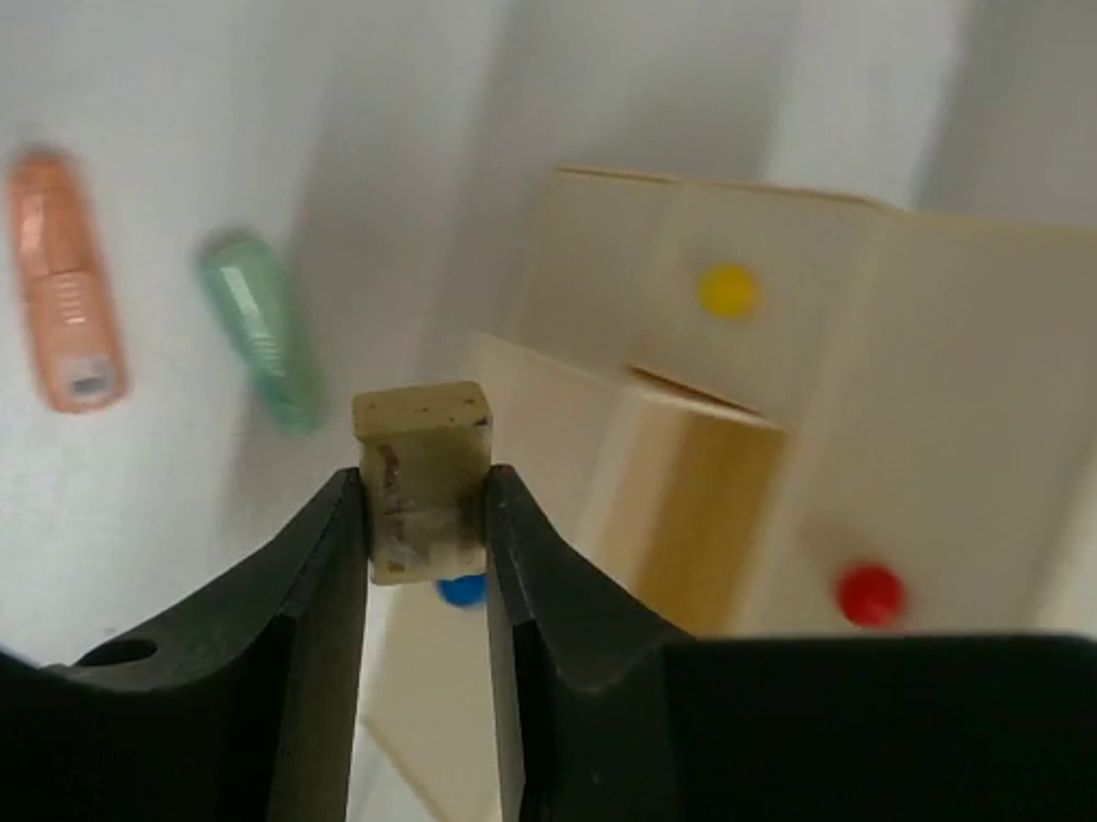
How much does the orange translucent pen-like case measure along its longest side? -> Around 8.5 cm
What gripper opening do I need for the orange translucent pen-like case? -> Around 2.6 cm
